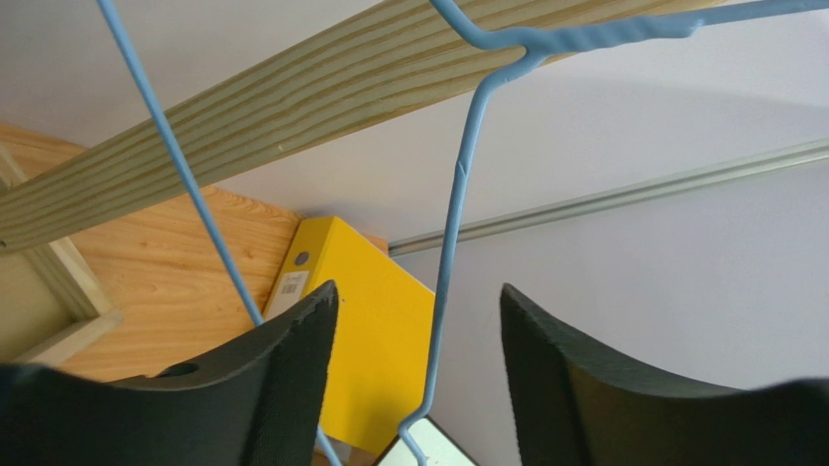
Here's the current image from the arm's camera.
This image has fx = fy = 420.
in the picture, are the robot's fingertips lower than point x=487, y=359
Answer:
No.
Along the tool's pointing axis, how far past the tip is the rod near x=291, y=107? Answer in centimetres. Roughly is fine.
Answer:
Around 10cm to go.
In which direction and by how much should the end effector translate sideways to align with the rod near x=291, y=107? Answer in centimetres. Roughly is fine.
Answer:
Roughly 6cm left for the rod near x=291, y=107.
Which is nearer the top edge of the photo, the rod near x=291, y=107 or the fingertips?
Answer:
The rod near x=291, y=107 is nearer the top of the photo than the fingertips.
